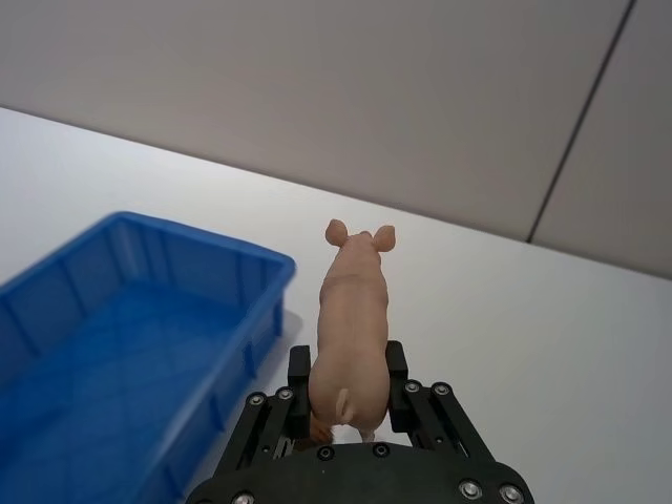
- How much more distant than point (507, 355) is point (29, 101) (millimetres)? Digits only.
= 336
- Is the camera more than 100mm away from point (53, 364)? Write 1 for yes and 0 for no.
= 1
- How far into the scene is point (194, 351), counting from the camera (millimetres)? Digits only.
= 338
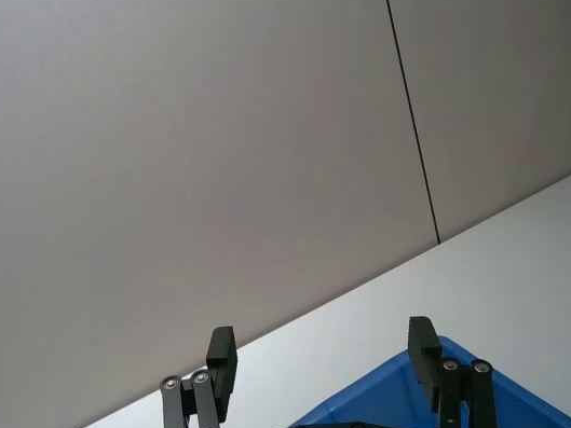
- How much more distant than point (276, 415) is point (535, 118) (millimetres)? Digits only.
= 249
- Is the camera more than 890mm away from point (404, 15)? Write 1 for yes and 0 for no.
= 0
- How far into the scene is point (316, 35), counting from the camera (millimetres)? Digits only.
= 539
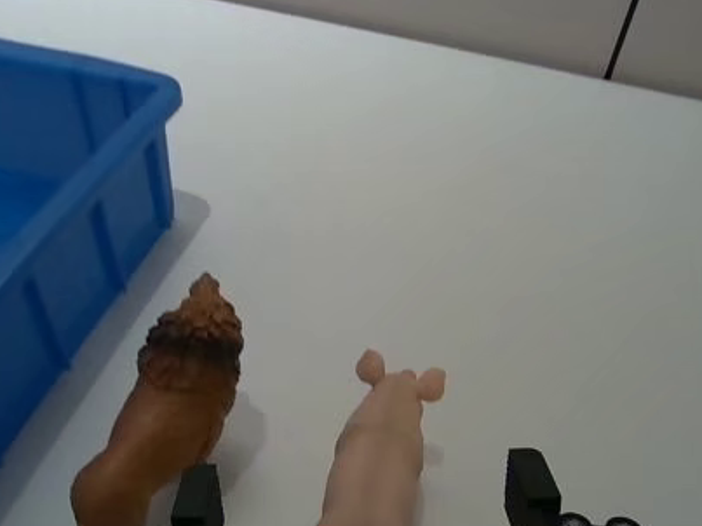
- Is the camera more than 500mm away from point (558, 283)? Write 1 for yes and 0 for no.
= 0
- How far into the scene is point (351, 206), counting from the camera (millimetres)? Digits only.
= 368
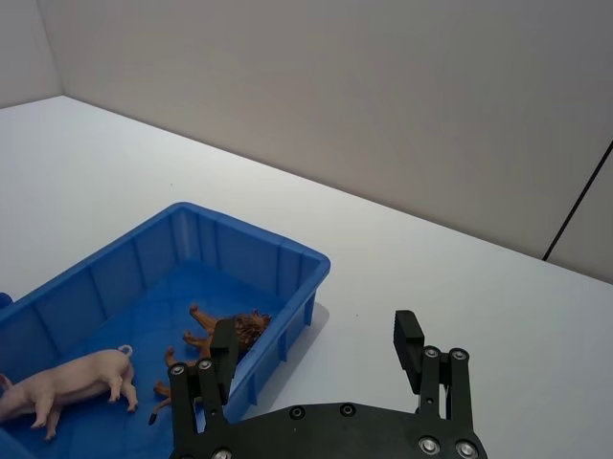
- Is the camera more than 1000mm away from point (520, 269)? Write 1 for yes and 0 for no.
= 0
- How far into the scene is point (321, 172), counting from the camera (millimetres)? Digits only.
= 598
